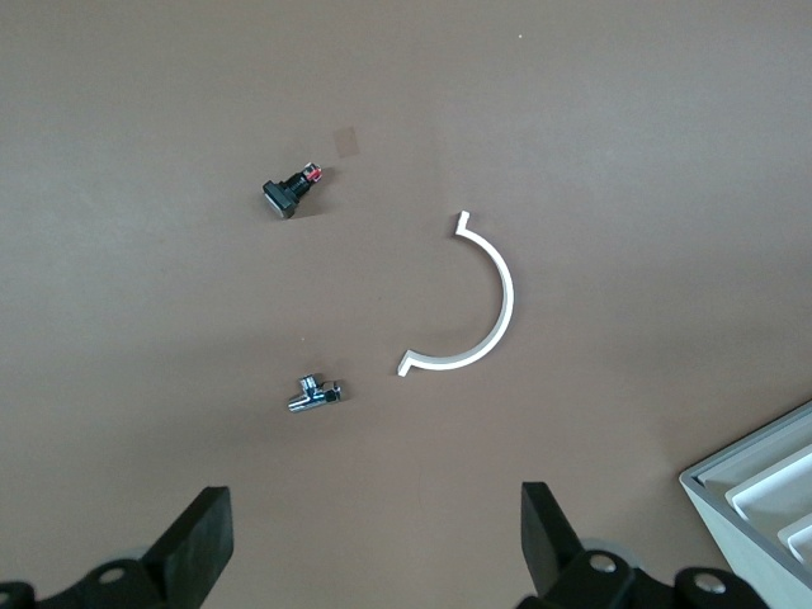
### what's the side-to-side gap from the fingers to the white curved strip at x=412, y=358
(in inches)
0.5 in to the right.

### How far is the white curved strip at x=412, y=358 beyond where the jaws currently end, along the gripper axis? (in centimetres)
38.9 cm.

